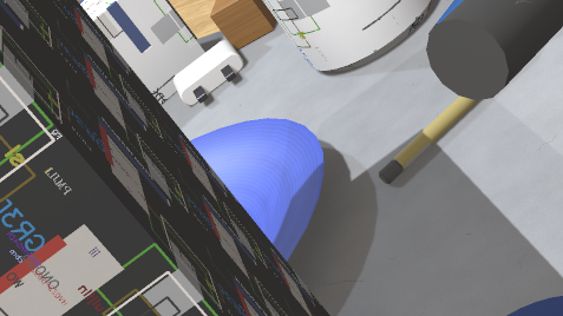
camera-to-plug @ (208, 73) distance: 77.8 centimetres
range to the surface at (148, 290): 26.9 centimetres
which nearer the surface at (213, 251) or the cube @ (242, 14): the surface at (213, 251)
real distance the surface at (525, 53) to the surface at (213, 251): 9.9 centimetres
the plug @ (208, 73) to the cube @ (242, 14) dist: 4.9 centimetres
depth of the surface at (426, 254): 49.5 centimetres
further back: the surface at (339, 152) or the surface at (91, 178): the surface at (339, 152)
the surface at (102, 217) camera depth: 26.1 centimetres
